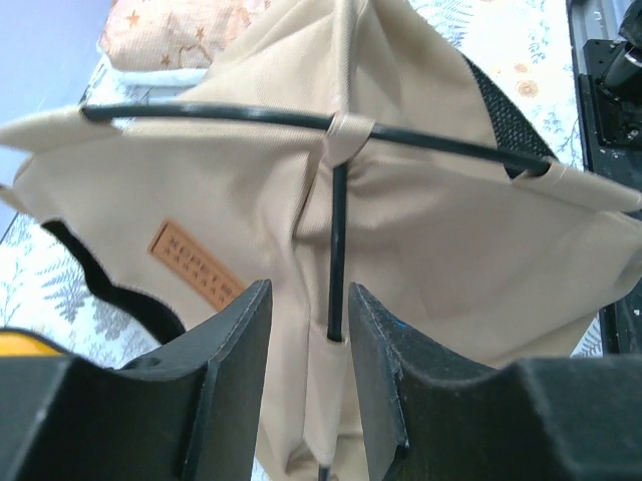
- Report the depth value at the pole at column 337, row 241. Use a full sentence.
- The distance from the camera to the pole at column 337, row 241 is 15.9 centimeters.
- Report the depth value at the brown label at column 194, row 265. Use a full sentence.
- The distance from the camera to the brown label at column 194, row 265 is 20.6 centimeters.
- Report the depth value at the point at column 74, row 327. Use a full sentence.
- The distance from the camera to the point at column 74, row 327 is 43.5 centimeters.
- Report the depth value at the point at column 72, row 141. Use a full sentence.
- The distance from the camera to the point at column 72, row 141 is 17.0 centimeters.
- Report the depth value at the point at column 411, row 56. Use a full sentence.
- The distance from the camera to the point at column 411, row 56 is 27.2 centimeters.
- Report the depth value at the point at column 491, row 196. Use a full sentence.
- The distance from the camera to the point at column 491, row 196 is 17.8 centimeters.
